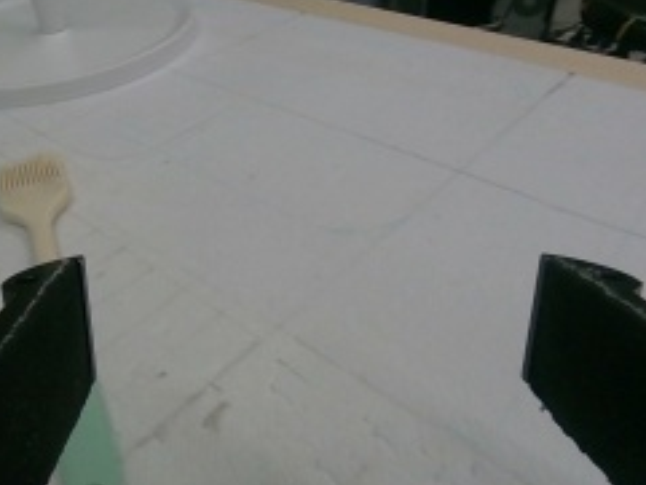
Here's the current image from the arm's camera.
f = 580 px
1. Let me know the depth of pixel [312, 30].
42.3 cm.
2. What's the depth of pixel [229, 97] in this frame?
34.2 cm.
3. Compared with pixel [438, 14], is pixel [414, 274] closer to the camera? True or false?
True.
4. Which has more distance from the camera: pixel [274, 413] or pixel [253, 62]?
Pixel [253, 62].
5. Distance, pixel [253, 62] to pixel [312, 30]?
6.6 cm.
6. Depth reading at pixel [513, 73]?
35.6 cm.
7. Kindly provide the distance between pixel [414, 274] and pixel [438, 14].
150.8 cm.
